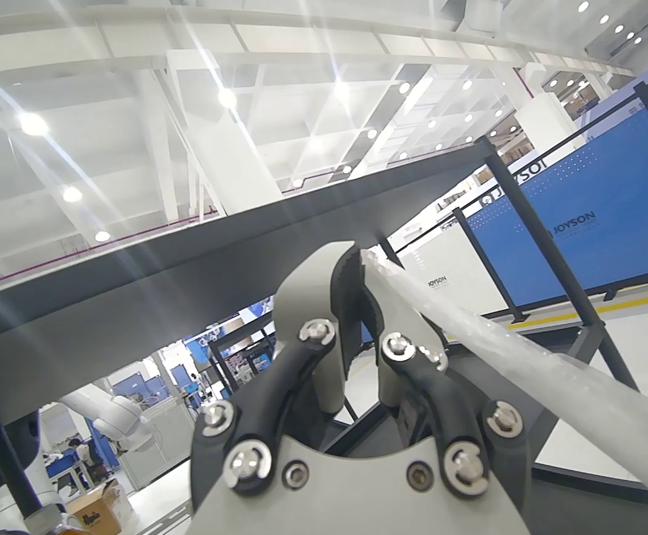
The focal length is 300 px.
As for the spot at 584,198 and the spot at 464,279, the farther away is the spot at 464,279.
Between the spot at 171,312 and the spot at 601,185, the one lying at greater depth is the spot at 601,185.
From the viewpoint, the spot at 647,180 is farther than the spot at 624,369 by approximately 103 cm.
From the lens, the spot at 89,524 is about 113 cm away.
The spot at 464,279 lies at a distance from the spot at 584,198 of about 120 cm.
The distance of the spot at 601,185 from the spot at 171,312 is about 238 cm.
